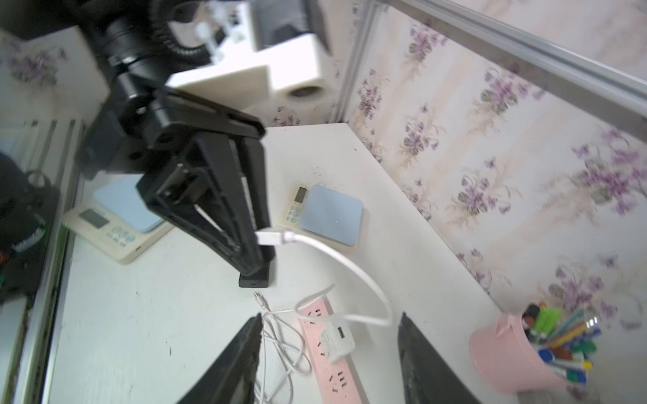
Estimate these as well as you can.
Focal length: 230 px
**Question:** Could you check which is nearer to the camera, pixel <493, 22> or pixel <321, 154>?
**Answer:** pixel <493, 22>

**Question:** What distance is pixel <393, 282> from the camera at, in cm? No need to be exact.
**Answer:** 46 centimetres.

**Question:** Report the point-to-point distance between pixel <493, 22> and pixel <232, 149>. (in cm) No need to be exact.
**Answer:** Approximately 53 centimetres.

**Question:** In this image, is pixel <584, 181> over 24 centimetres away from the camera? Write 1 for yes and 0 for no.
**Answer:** 1

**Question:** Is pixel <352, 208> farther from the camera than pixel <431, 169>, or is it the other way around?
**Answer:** Pixel <431, 169>, I'd say.

